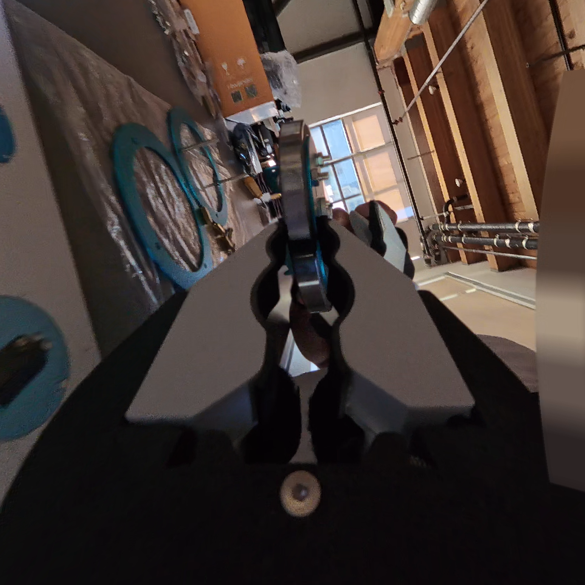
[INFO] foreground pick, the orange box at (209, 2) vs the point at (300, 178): point at (300, 178)
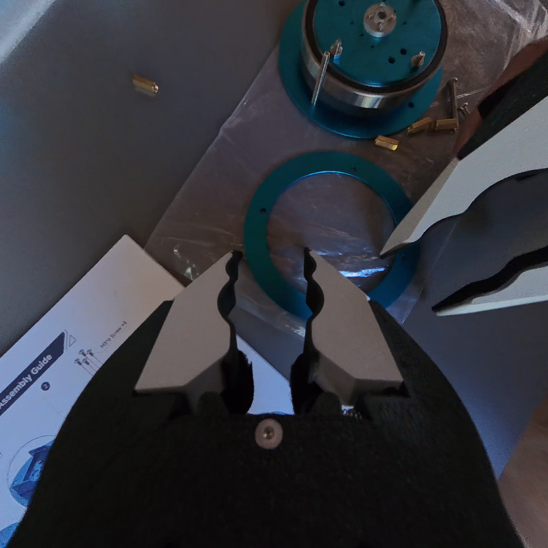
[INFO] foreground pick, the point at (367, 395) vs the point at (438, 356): point at (367, 395)
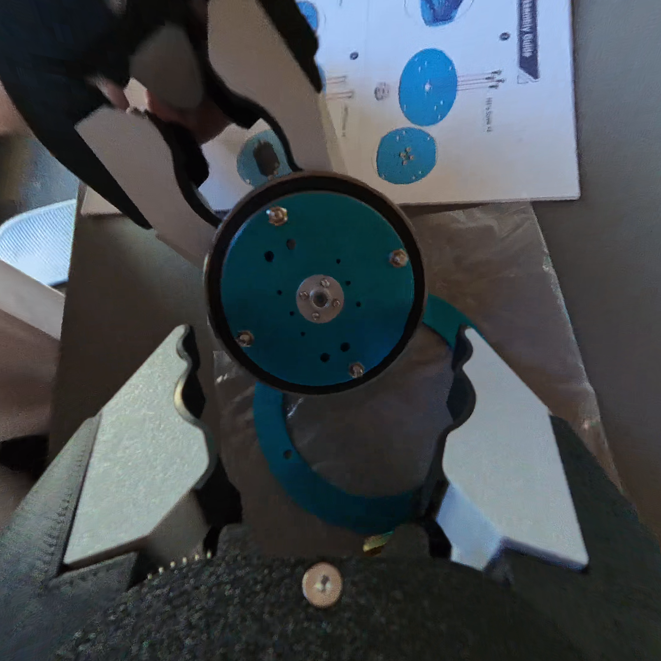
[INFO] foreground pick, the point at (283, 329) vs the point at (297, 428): point at (283, 329)
